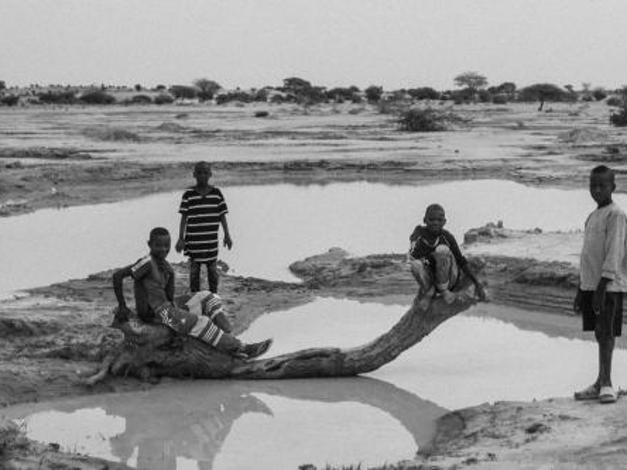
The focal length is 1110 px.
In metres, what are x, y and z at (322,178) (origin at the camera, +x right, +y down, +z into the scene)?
(0.20, -1.22, 23.96)

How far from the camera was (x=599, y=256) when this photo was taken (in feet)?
22.0

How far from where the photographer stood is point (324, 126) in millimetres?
45943

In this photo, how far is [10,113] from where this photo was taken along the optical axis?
202ft

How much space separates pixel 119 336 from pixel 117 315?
141 centimetres

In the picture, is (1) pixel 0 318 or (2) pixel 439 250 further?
(1) pixel 0 318

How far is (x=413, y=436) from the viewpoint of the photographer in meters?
7.05

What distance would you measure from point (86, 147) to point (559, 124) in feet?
73.0

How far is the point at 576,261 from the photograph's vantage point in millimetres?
11538

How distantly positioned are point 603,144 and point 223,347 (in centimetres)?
2559

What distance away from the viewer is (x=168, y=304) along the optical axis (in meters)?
7.94

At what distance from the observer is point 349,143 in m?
34.8

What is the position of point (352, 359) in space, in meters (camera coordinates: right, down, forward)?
(0.29, 0.93, 8.27)

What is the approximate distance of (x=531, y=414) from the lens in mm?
6710

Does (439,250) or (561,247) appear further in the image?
(561,247)

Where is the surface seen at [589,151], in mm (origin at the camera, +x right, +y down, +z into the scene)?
(7435, -2244, 29565)

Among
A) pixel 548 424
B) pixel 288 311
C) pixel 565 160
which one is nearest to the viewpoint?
pixel 548 424

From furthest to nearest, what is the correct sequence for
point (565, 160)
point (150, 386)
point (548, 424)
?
1. point (565, 160)
2. point (150, 386)
3. point (548, 424)

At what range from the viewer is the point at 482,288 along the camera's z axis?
7358 millimetres

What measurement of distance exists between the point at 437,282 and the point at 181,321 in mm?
1829

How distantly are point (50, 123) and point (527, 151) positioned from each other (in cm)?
2675

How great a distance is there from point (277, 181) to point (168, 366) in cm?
1544

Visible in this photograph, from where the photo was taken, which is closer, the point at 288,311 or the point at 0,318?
the point at 0,318
